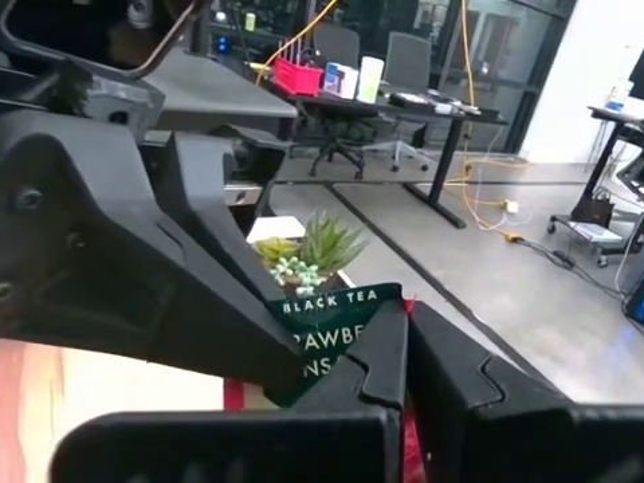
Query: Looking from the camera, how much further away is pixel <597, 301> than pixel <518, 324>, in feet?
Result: 1.1 ft
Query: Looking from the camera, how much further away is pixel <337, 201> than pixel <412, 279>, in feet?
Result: 2.4 ft
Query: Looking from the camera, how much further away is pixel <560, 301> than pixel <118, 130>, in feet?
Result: 7.4 ft
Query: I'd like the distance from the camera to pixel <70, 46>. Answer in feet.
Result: 0.4 ft
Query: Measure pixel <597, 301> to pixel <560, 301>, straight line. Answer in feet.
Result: 1.0 ft
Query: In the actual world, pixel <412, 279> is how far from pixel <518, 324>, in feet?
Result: 1.9 ft
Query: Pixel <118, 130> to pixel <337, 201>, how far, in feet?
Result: 9.7 ft
